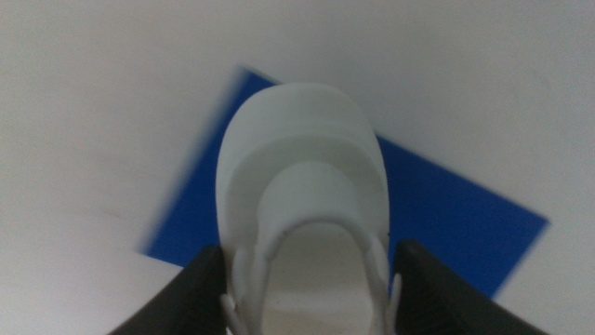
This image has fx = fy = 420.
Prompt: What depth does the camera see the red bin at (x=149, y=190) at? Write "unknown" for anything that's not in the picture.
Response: unknown

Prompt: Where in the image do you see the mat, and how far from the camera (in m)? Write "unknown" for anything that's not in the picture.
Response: (x=456, y=228), 0.213 meters

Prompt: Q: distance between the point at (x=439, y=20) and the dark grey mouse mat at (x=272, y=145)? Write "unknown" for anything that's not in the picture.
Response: unknown

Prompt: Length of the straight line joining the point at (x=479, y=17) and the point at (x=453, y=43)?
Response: 0.015 meters or so.

